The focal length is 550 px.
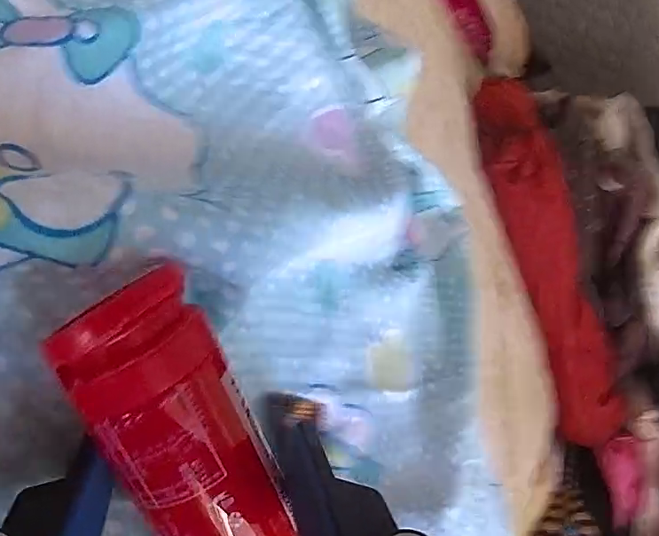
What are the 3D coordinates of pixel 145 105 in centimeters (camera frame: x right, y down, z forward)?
(-4.8, -4.5, 13.8)

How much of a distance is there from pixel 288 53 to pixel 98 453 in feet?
0.513

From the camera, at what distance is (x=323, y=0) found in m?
0.256

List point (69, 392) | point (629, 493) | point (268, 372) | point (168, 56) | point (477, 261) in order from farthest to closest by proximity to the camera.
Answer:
1. point (629, 493)
2. point (477, 261)
3. point (268, 372)
4. point (168, 56)
5. point (69, 392)

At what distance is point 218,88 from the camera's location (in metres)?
0.168

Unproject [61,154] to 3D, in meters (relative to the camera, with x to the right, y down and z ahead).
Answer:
(-0.059, -0.027, 0.111)

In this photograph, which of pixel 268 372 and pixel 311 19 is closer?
pixel 268 372

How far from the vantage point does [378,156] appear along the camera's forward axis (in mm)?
234

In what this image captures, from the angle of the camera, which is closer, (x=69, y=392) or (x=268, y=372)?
(x=69, y=392)

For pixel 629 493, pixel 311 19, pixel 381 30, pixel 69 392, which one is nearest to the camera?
pixel 69 392

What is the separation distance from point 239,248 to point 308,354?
68 millimetres

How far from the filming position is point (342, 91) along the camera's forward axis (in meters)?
0.229

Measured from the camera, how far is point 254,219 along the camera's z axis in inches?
5.32

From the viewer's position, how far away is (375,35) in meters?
0.292

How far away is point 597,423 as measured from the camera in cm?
76.3

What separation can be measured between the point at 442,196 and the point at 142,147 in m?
0.237

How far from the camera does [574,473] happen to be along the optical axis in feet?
2.682

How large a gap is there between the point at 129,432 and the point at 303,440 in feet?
0.120

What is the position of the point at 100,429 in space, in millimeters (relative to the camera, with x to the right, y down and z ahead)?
(-43, 31, 95)

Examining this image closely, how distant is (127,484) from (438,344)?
20.1 cm

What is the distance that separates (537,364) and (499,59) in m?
0.676

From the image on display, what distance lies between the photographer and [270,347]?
17.0cm
